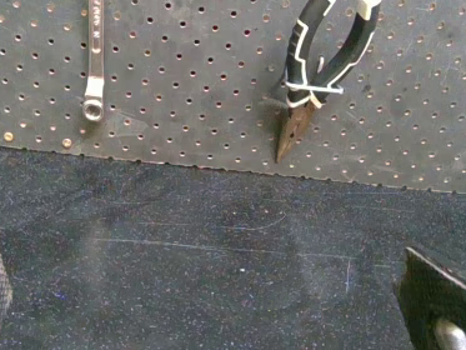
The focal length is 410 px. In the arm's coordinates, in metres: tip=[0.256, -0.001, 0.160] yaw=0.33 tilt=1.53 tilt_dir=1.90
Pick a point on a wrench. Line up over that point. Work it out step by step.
Wrench: pixel (93, 13)
Spot straight below the gripper: below the image
Error right in the image ≈ -0.093 m
Error up in the image ≈ 0.241 m
Image right, in the arm's axes = (cos(yaw), sin(yaw)) = (cos(0.33), sin(0.33)) = (0.946, 0.324)
Image up, in the arm's axes = (-sin(yaw), cos(yaw)) = (-0.324, 0.946)
Move = error right * image right + error up * image up = -0.093 * (0.946, 0.324) + 0.241 * (-0.324, 0.946) = (-0.166, 0.198) m
Target = tip + move = (0.256, -0.001) + (-0.166, 0.198) = (0.090, 0.197) m
Distance to move = sqrt((-0.166)^2 + 0.198^2) = 0.258 m
Lined up already (within 0.02 m)? 0.258 >= 0.02, so no
